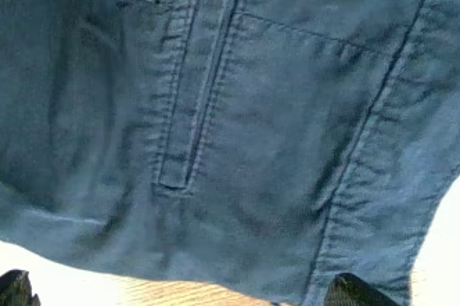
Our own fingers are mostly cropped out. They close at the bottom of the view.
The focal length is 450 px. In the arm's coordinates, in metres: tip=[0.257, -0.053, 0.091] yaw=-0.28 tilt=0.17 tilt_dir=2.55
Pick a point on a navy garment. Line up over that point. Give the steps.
Navy garment: pixel (172, 81)
Going straight down, the gripper lands at: (220, 124)
Error right in the picture: about -0.021 m
Error up in the picture: about 0.018 m
Picture right, in the arm's axes = (cos(yaw), sin(yaw)) = (cos(-0.28), sin(-0.28)) = (0.961, -0.276)
Picture up, in the arm's axes = (-sin(yaw), cos(yaw)) = (0.276, 0.961)
Move = error right * picture right + error up * picture up = -0.021 * (0.961, -0.276) + 0.018 * (0.276, 0.961) = (-0.015, 0.023) m
New position = tip + move = (0.257, -0.053) + (-0.015, 0.023) = (0.242, -0.030) m
Distance to move = sqrt((-0.015)^2 + 0.023^2) = 0.027 m
Already lined up (within 0.02 m)? 0.027 >= 0.02, so no
